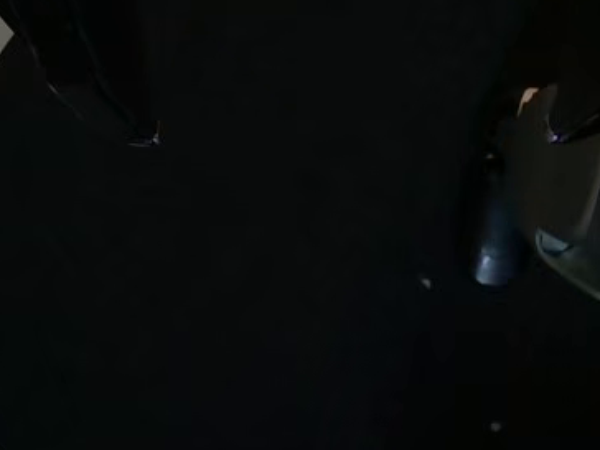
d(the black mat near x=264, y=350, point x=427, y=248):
6.5 in
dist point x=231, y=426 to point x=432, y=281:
8.3 in
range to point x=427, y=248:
22.0 in
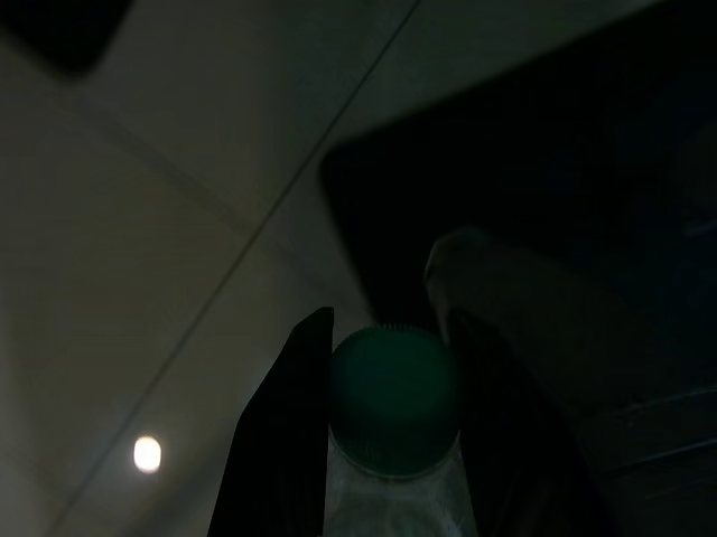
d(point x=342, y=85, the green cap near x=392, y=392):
20.0 in
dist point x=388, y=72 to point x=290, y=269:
10.7 in
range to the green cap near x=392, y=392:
3.3 in
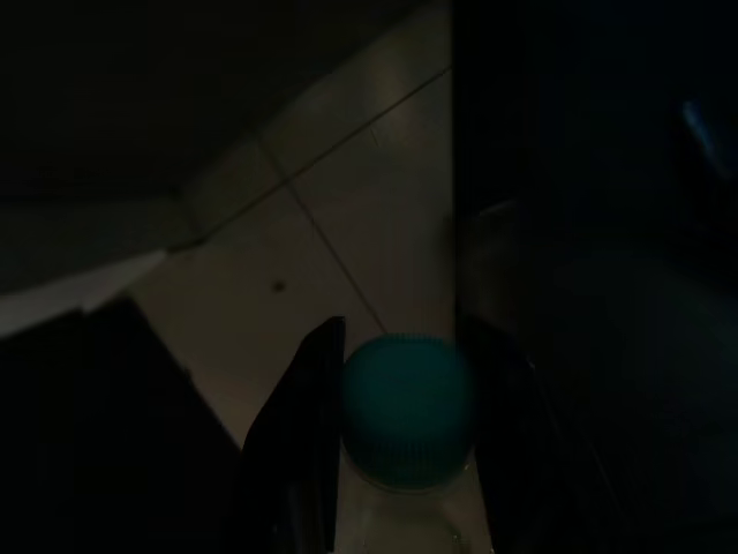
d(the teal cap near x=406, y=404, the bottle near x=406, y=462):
0.4 in
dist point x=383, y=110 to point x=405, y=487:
21.3 in
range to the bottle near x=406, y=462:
3.2 in
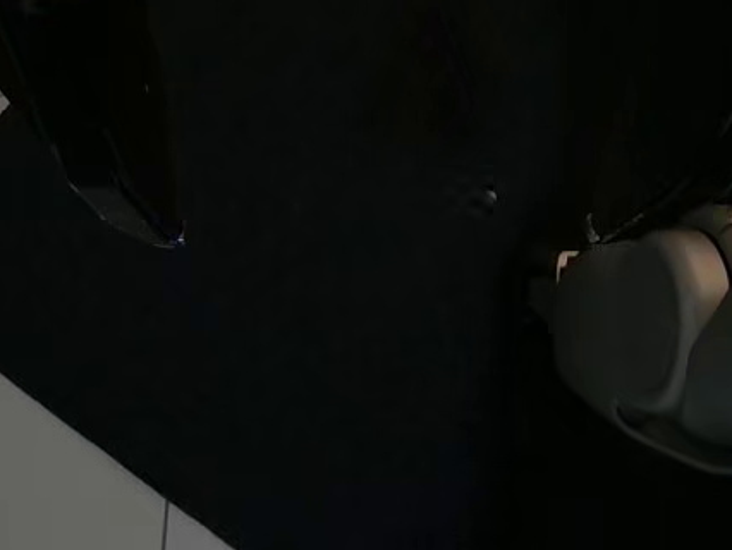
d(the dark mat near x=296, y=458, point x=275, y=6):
16.0 in
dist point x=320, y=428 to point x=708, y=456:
13.0 in
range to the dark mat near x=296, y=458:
21.4 in
